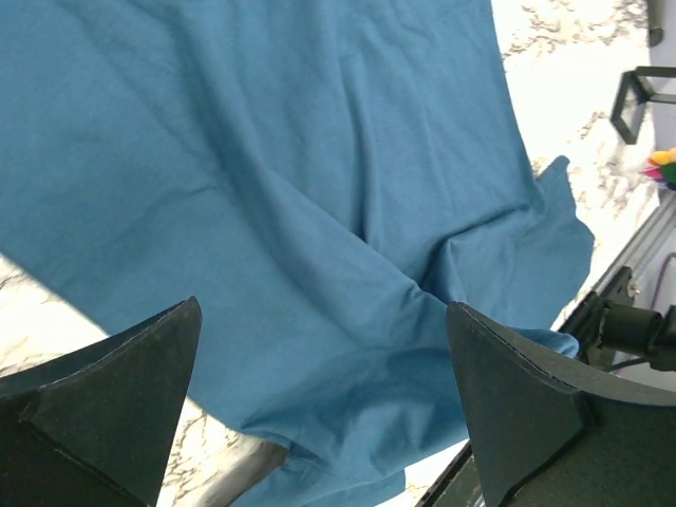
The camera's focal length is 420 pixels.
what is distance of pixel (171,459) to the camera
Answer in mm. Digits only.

239

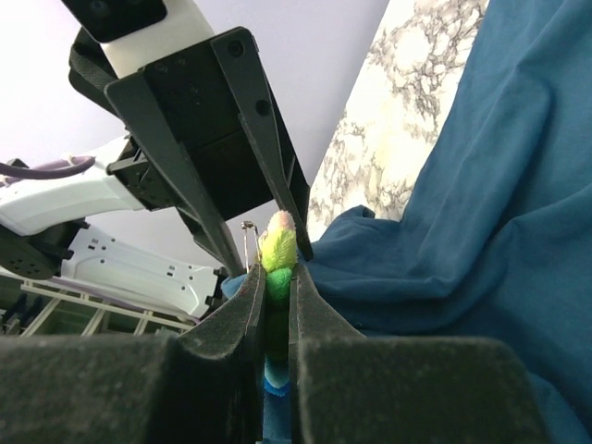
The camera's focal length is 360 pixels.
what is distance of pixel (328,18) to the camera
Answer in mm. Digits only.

657

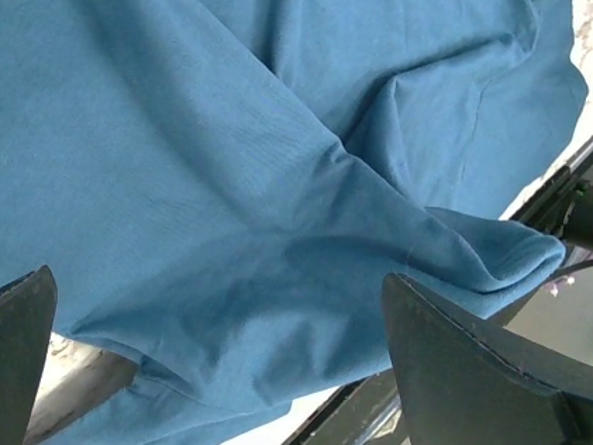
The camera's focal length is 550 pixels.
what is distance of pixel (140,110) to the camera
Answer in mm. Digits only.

218

